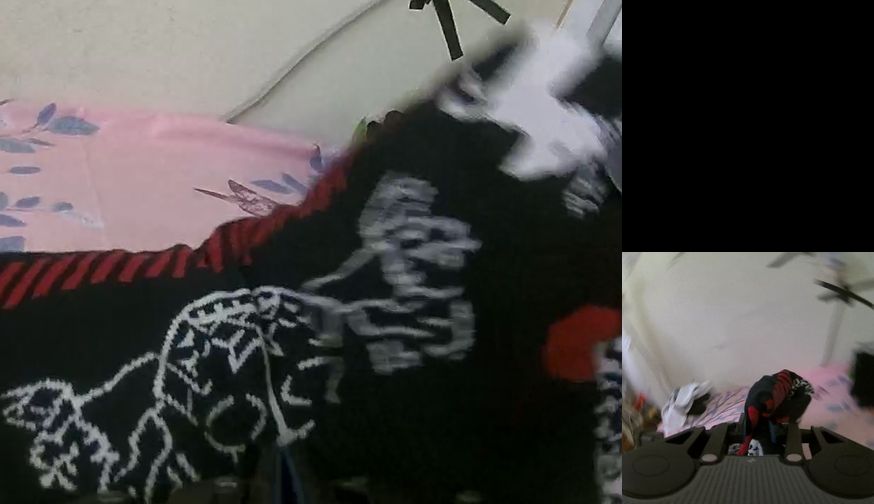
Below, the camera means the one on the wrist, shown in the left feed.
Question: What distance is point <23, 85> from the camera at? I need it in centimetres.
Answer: 38 centimeters.

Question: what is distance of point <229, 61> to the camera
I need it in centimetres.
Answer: 46 centimeters.

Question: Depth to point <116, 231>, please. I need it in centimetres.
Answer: 28 centimeters.

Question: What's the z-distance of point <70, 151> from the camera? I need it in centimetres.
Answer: 35 centimeters.

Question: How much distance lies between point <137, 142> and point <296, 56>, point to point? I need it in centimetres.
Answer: 18 centimeters.

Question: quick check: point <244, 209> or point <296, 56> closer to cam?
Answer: Point <244, 209>.

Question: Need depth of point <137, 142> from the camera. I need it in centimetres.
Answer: 42 centimeters.

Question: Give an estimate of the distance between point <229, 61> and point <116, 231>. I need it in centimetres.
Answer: 25 centimeters.

